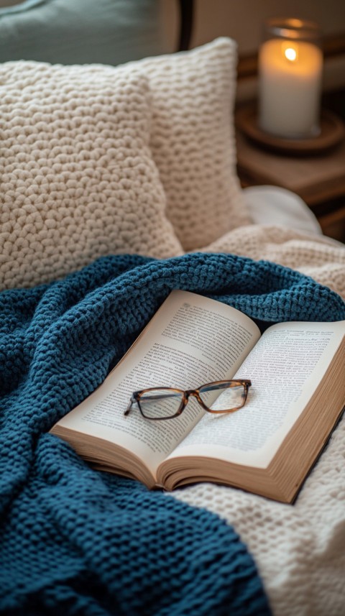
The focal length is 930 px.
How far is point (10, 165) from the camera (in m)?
1.18
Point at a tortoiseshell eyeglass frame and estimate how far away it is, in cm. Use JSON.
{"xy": [195, 394], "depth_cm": 104.5}
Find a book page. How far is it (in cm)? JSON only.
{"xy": [166, 362], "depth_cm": 110.0}
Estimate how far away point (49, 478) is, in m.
0.99
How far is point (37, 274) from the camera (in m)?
1.19
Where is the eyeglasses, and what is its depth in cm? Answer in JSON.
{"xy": [180, 397], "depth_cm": 106.1}
